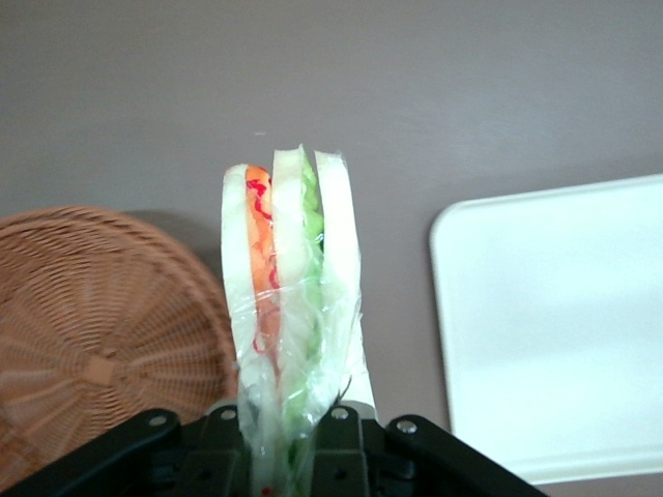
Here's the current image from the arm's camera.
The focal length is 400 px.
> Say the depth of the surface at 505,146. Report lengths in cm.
About 35.3 cm.
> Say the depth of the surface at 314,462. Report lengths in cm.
About 8.9 cm.
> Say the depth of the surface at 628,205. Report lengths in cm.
About 35.2 cm.
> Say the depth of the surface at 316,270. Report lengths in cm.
About 12.7 cm.
